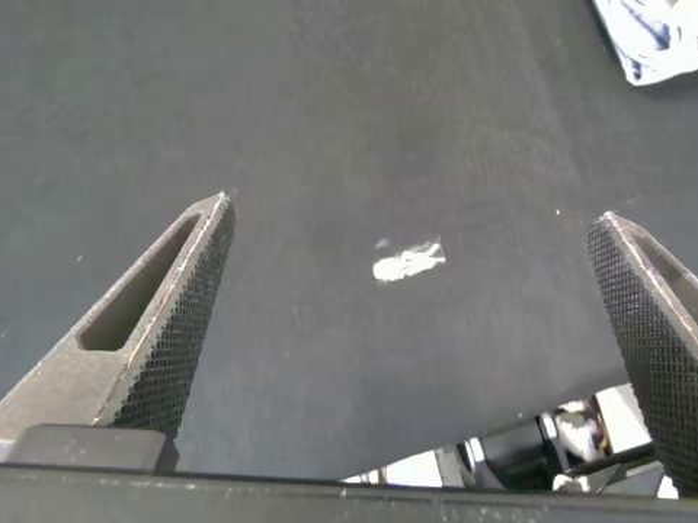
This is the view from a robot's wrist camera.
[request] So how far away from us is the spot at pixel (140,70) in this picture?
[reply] approx. 0.390m
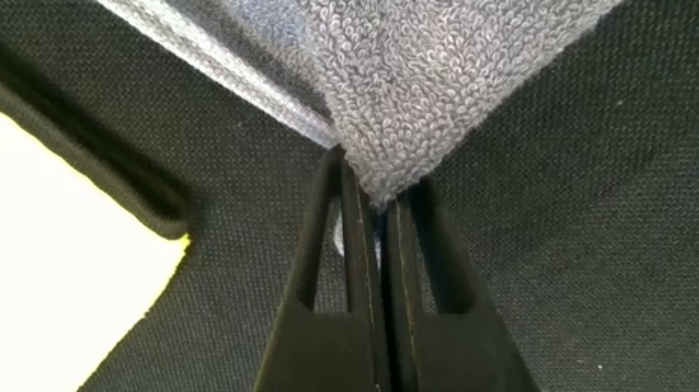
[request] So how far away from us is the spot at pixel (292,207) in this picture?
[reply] approx. 0.135m
